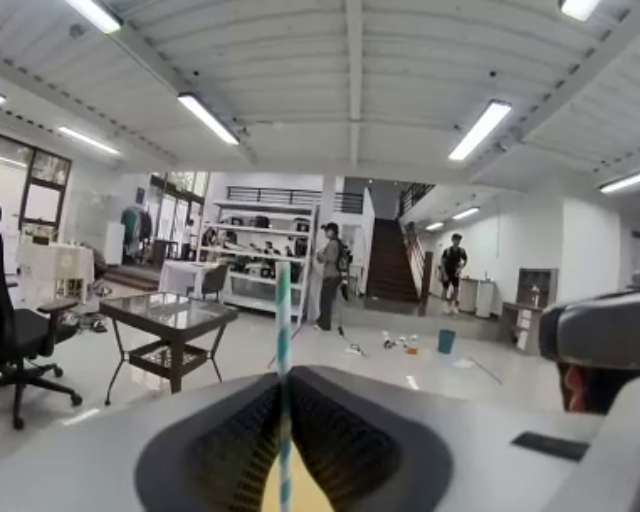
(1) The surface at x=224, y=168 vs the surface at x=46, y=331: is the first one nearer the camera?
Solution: No.
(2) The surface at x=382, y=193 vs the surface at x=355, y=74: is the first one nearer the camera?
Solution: No.
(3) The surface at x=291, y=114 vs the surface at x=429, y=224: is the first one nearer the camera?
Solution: Yes.
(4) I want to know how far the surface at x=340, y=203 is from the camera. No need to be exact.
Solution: Roughly 4.7 meters.
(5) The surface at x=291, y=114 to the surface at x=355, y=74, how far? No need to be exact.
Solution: Roughly 1.2 meters.
